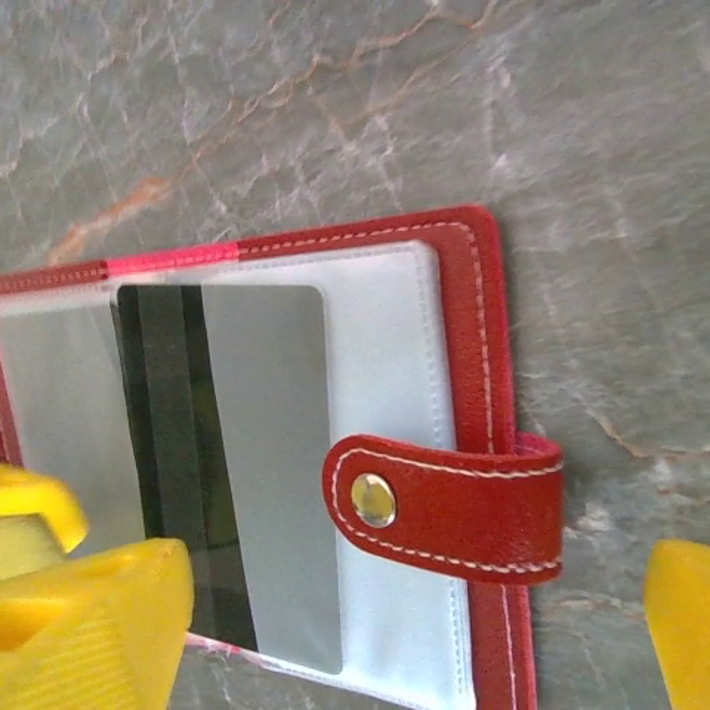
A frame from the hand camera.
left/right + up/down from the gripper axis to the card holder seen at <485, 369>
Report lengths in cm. right 1.2, up 2.4
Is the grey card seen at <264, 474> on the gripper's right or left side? left
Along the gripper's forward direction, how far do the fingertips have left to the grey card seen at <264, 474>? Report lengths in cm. 3.2
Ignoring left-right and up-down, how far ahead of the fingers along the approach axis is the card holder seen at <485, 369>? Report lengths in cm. 2.3
